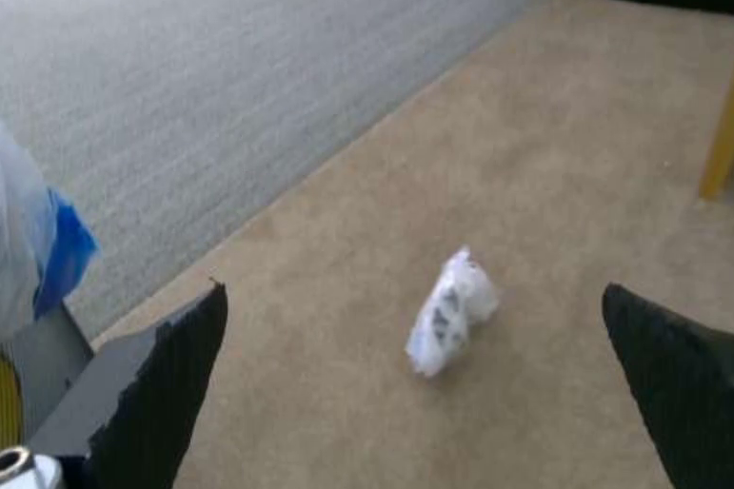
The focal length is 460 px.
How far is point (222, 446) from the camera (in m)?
0.503
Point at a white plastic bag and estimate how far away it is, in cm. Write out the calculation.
Location: (463, 301)
Opposite edges: (410, 357), (483, 271)
Span in pixels = sqrt((483 - 410)^2 + (357 - 271)^2) = 113 px
Real span: about 12.1 cm
Distance = focal length * real span / span in pixels = 460 * 12.1 / 113 = 49.3 cm
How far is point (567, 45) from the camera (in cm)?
106.0
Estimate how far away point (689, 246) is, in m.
0.607
